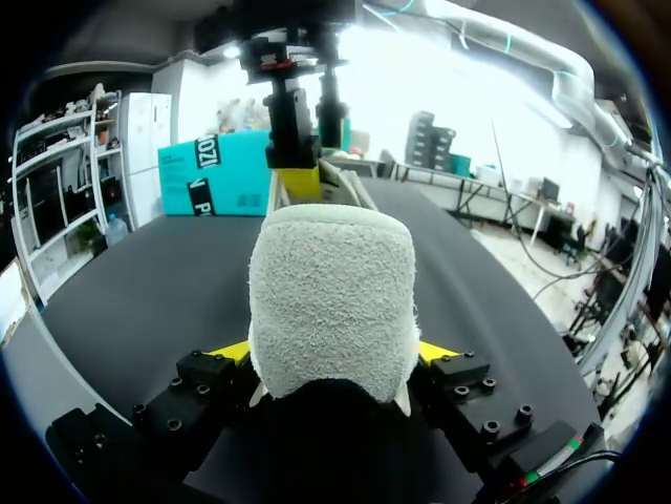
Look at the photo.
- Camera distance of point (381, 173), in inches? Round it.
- Approximately 94 inches
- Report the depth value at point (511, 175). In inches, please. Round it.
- Approximately 96 inches
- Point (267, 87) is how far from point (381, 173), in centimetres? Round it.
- Approximately 214 centimetres
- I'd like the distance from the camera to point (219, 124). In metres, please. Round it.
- Approximately 2.67 metres
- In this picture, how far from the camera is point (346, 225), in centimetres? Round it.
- Approximately 6 centimetres
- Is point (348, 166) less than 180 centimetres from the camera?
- No
